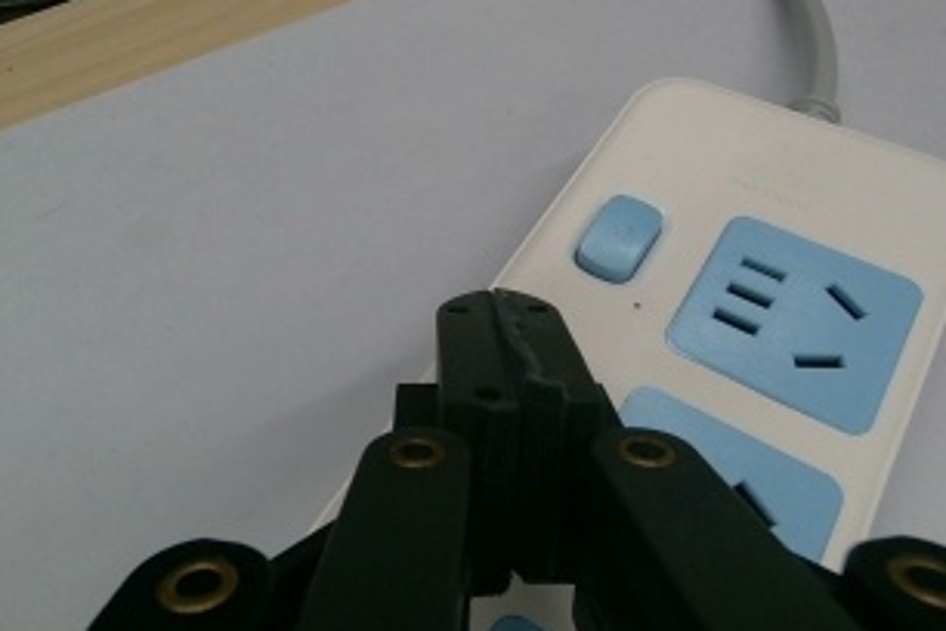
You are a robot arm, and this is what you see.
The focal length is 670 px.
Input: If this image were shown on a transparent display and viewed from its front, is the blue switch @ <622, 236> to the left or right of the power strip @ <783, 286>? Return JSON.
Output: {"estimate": "left"}
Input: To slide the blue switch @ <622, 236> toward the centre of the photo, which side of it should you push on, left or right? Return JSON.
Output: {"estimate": "right"}
